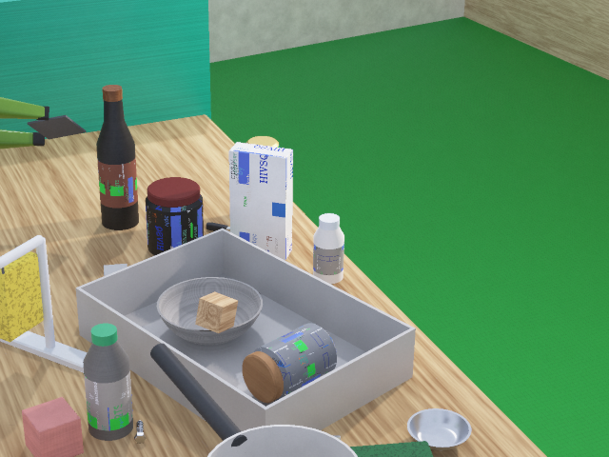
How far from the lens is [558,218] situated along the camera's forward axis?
4033mm

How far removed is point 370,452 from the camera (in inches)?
55.22

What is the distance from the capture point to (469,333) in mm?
3394

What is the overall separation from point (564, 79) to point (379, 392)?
3872 mm

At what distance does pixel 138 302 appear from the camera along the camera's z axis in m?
1.736

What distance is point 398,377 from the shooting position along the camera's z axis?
1.581 m

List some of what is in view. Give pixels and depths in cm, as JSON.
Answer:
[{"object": "jar", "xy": [173, 213], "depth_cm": 183.3}]

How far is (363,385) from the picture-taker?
1.532 metres

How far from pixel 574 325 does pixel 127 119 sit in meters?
1.626

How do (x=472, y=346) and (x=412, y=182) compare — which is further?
(x=412, y=182)

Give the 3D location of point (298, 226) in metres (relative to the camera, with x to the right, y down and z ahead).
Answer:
(-0.010, -0.004, 1.985)

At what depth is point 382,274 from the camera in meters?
3.683

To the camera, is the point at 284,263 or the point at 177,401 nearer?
the point at 177,401

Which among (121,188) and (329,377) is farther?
(121,188)

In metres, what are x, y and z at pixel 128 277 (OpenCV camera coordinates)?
(-0.245, 0.068, 1.707)

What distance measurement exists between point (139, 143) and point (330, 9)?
3.402 m

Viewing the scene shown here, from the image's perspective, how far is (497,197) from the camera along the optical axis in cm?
416.8

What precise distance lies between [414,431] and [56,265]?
661 millimetres
